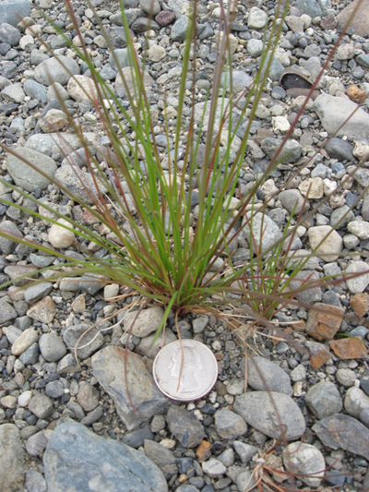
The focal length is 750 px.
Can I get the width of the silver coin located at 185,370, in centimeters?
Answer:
2.4
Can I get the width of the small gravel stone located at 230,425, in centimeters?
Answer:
1.3
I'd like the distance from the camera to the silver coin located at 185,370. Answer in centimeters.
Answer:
28.5
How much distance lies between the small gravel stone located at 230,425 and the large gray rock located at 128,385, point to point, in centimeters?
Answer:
4.0
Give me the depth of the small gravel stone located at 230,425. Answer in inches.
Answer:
10.8
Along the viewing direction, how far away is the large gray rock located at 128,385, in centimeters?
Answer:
27.8
